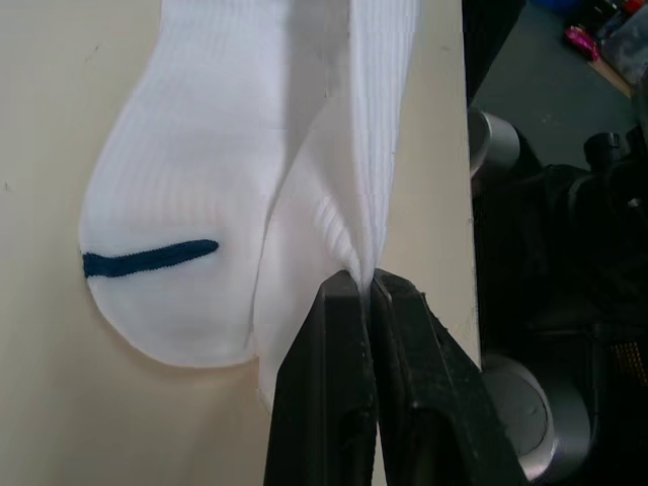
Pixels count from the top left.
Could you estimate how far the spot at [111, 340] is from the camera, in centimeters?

11.9

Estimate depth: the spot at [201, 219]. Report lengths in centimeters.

13.8

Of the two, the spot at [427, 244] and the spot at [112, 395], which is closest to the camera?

spot at [112, 395]

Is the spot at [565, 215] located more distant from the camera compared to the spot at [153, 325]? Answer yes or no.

yes

